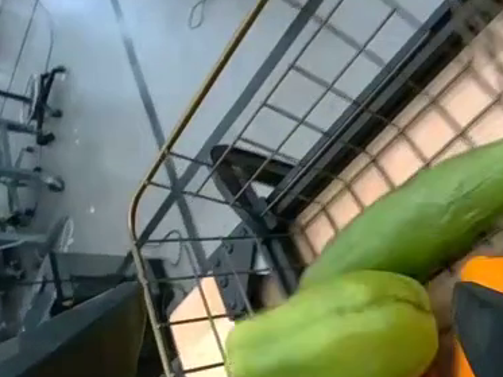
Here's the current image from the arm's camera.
Would moving the cucumber at (422,226) leftward in the camera view bring it horizontally closer to the smooth green oval fruit at (341,345)?
A) no
B) yes
Answer: B
In photo terms, if a rope tied to the cucumber at (422,226) is pulled rightwards, does the cucumber at (422,226) move toward the centre or away from the centre?
A) toward the centre
B) away from the centre
Answer: B
After flipping this image so top swaps with bottom, is the smooth green oval fruit at (341,345) on the right or left?
A) right
B) left
Answer: A
If the photo were read like a map with north at the top, which of the smooth green oval fruit at (341,345) or the cucumber at (422,226) would be further north?
A) the cucumber
B) the smooth green oval fruit
Answer: A
If the photo were rotated 90 degrees clockwise, which would be further right: the cucumber at (422,226) or the smooth green oval fruit at (341,345)?
A) the smooth green oval fruit
B) the cucumber
Answer: B
